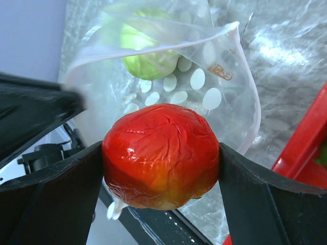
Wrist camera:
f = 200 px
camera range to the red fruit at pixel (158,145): 10.5 cm
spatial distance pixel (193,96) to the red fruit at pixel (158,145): 21.2 cm
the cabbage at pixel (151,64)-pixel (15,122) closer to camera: pixel (15,122)
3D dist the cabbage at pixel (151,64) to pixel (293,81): 17.1 cm
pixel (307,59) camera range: 21.1 cm
